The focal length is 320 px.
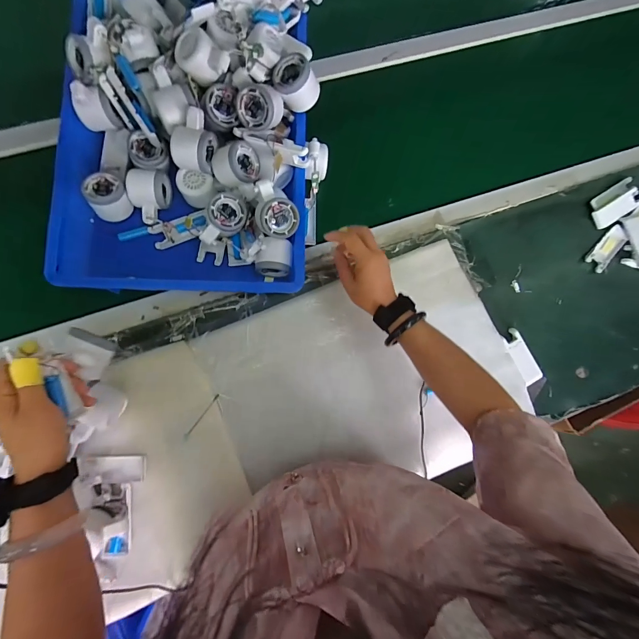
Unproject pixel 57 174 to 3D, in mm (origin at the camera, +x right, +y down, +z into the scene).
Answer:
(-378, -209, 468)

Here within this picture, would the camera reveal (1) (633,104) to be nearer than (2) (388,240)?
No

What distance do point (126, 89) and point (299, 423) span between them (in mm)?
577

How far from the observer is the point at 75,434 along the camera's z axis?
0.452m

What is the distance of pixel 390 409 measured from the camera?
0.552m

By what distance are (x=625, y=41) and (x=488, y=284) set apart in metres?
0.614

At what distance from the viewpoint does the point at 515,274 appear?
61.0cm

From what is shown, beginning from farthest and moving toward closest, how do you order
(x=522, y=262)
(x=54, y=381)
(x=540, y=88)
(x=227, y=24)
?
(x=540, y=88)
(x=522, y=262)
(x=227, y=24)
(x=54, y=381)

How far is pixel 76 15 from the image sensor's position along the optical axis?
0.507m

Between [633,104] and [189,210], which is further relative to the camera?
[633,104]

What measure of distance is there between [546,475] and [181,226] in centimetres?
57.8

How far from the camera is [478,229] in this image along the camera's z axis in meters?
0.613

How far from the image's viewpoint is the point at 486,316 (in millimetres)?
575

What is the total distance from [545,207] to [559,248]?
0.086m

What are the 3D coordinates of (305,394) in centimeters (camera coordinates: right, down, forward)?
(-2.5, 13.2, 56.6)

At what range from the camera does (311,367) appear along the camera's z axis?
0.566 m

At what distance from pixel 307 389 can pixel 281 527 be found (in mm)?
270

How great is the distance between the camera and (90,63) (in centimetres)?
46.5

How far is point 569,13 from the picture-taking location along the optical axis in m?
0.674

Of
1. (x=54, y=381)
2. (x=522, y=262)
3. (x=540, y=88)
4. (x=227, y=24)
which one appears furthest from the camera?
(x=540, y=88)

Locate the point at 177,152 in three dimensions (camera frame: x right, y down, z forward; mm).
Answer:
(-212, -250, 486)

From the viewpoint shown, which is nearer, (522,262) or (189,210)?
(189,210)

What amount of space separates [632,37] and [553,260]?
0.504 m
